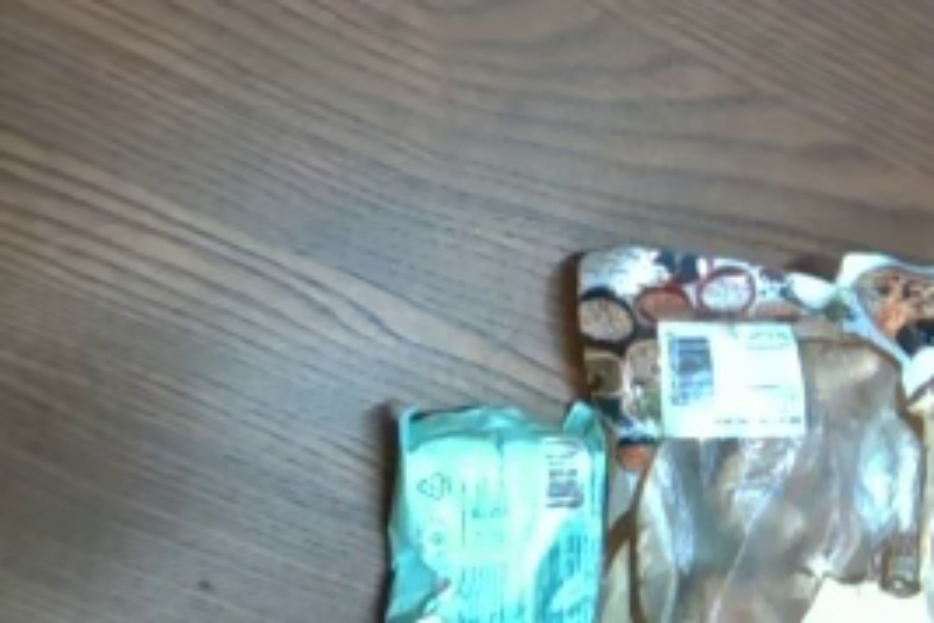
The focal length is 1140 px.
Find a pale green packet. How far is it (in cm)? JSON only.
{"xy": [501, 474], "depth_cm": 38.2}
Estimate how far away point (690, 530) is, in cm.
39.3
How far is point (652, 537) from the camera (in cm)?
39.6
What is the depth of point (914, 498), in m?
0.41
